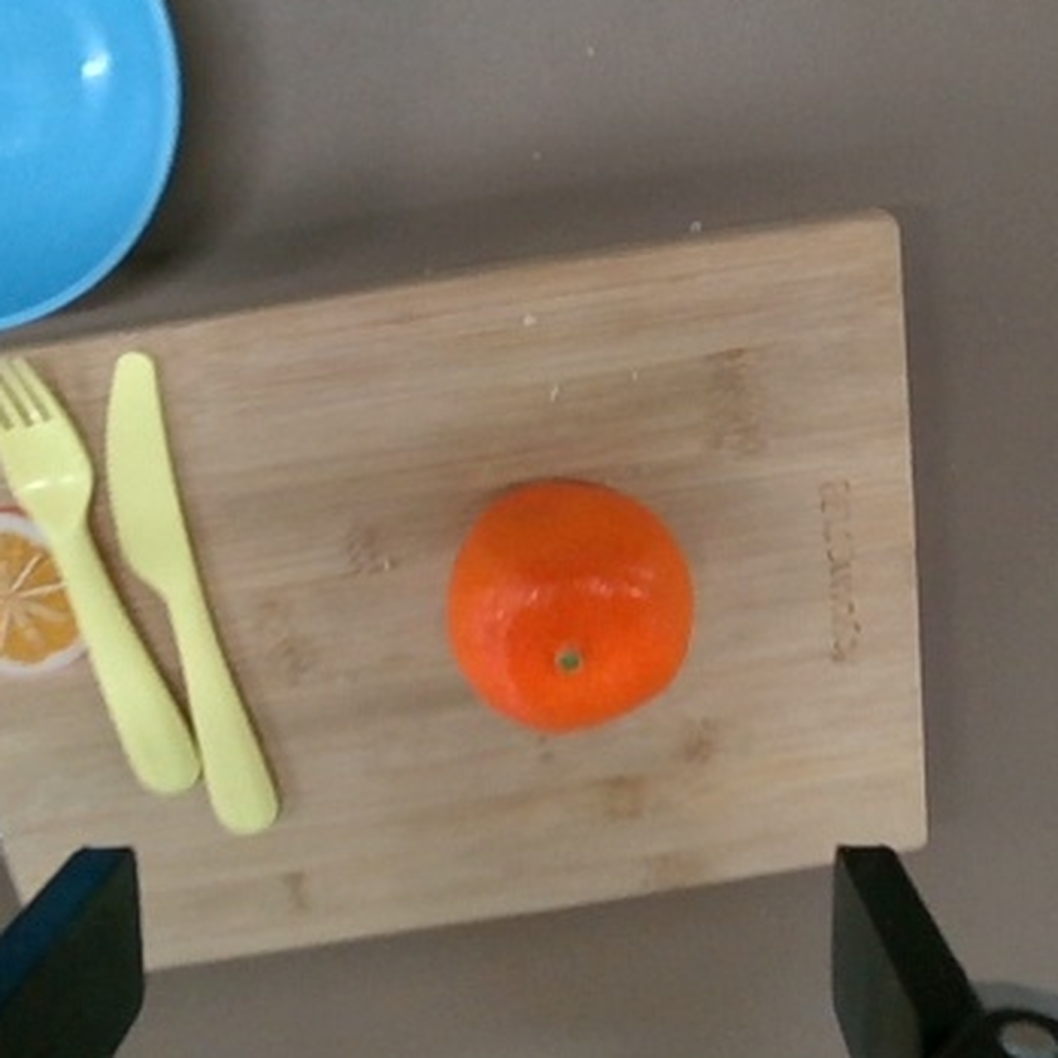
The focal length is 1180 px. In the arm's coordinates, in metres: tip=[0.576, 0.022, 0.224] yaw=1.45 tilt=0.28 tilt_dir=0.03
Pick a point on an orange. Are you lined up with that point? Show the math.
Orange: at (571, 598)
Spot straight below the gripper: (497, 379)
Error right in the image ≈ 0.019 m
Error up in the image ≈ -0.046 m
Image right, in the arm's axes = (cos(yaw), sin(yaw)) = (cos(1.45), sin(1.45)) = (0.121, 0.993)
Image up, in the arm's axes = (-sin(yaw), cos(yaw)) = (-0.993, 0.121)
Move = error right × image right + error up × image up = 0.019 × (0.121, 0.993) + (-0.046) × (-0.993, 0.121) = (0.048, 0.013) m
Goal = tip + move = (0.576, 0.022) + (0.048, 0.013) = (0.624, 0.035) m
Length of the move = √(0.048² + 0.013²) = 0.050 m
Lined up (within 0.02 m)? 0.050 ≥ 0.02, so no
